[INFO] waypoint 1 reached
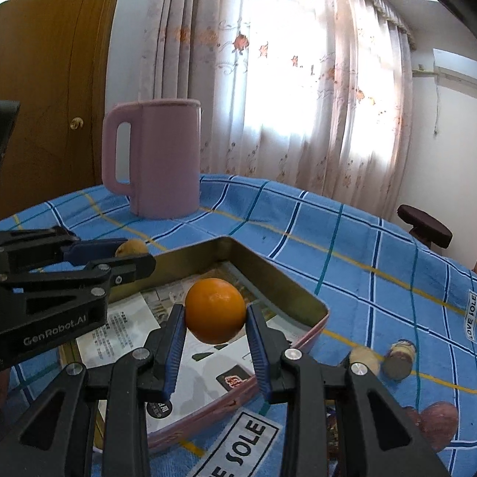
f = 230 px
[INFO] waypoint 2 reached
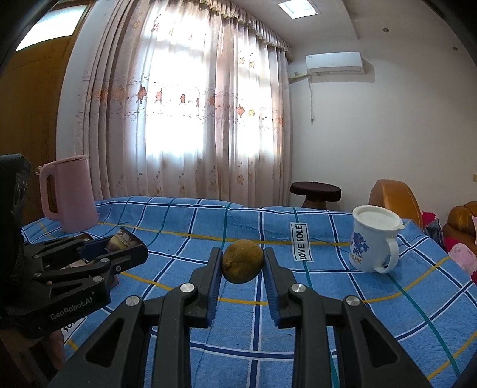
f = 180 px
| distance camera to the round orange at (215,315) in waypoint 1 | 11 centimetres |
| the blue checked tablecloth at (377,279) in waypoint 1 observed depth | 27 centimetres |
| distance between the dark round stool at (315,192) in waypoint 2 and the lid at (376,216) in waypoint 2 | 170 centimetres |
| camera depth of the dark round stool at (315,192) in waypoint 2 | 186 centimetres |
